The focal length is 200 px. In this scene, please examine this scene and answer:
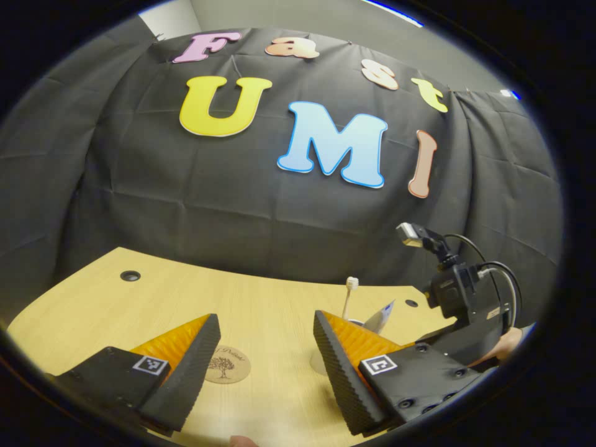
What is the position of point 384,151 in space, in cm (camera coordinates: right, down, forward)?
(37.6, -34.2, 74.0)

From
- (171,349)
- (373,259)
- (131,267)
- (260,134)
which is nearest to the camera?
(171,349)

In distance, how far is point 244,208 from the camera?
69.9 cm

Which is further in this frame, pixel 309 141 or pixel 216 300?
pixel 309 141

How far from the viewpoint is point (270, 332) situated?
1.211 feet

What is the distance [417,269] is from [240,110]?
1156 millimetres

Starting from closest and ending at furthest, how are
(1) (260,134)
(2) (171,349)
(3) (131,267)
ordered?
(2) (171,349) → (3) (131,267) → (1) (260,134)

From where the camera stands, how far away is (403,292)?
0.692 metres

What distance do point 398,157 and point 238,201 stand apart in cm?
70.4

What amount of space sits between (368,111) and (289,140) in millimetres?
404

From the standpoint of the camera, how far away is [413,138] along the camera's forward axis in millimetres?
746

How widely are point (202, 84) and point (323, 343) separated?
0.991m

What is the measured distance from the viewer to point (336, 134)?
0.712 m

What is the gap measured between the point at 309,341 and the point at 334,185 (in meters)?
0.597

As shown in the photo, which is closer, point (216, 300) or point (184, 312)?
point (184, 312)

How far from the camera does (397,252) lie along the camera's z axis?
82.7cm

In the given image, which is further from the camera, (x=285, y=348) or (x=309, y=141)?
(x=309, y=141)

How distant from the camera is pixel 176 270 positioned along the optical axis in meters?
0.511

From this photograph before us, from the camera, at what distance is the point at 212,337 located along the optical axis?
0.107 meters

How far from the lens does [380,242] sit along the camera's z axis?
2.630 feet

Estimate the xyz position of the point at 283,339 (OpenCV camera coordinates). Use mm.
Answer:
(-22, 277, 352)

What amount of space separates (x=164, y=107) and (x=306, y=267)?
38.44 inches

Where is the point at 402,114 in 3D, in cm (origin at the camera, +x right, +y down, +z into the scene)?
(52.5, -58.7, 72.2)
